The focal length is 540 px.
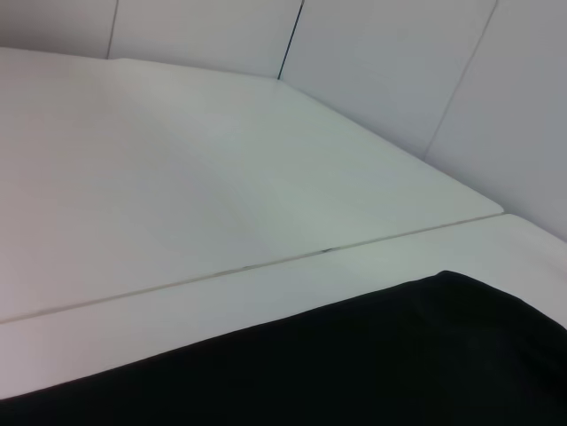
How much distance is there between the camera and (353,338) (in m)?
0.427

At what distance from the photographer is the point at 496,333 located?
49.4 cm

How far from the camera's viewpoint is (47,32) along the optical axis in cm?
86.0

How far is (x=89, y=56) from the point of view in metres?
0.922

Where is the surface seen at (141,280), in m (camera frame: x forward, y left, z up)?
(0.415, 0.105, -0.049)

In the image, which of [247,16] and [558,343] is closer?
[558,343]

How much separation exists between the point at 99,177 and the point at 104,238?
11.3 centimetres

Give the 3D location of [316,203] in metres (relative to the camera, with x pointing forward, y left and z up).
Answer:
(0.662, -0.048, 0.016)

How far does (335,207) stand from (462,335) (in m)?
0.246

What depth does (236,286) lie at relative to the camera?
44.9 centimetres

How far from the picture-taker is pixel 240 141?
2.549 feet

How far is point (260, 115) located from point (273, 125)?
1.51 inches

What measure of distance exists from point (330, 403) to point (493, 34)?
0.757m

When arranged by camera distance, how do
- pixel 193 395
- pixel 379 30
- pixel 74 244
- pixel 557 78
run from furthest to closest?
pixel 379 30 → pixel 557 78 → pixel 74 244 → pixel 193 395

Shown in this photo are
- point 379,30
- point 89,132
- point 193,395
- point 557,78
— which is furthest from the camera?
point 379,30

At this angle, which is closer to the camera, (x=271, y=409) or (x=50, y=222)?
(x=271, y=409)

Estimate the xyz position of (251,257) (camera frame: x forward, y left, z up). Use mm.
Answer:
(497, 24, -38)

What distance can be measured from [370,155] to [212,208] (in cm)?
43.9

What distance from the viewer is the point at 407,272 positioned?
1.883 ft

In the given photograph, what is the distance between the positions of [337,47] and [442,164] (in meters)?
0.333

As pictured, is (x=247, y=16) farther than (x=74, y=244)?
Yes

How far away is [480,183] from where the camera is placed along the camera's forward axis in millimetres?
942

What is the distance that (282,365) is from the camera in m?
0.374
